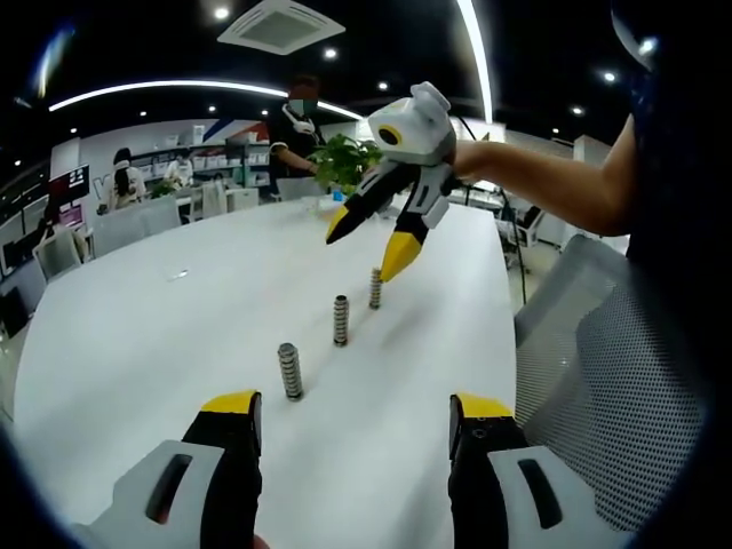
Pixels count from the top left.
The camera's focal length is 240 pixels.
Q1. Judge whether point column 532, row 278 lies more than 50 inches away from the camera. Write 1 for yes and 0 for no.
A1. 1

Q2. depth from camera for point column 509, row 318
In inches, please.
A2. 12.5 inches, roughly.

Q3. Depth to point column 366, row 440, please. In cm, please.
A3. About 15.7 centimetres from the camera.

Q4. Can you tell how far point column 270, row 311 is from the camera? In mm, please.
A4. Approximately 309 millimetres.

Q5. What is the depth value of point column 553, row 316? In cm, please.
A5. I'd say 25.1 centimetres.

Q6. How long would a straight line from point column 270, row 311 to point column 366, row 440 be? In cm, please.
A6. Estimated: 21.5 centimetres.

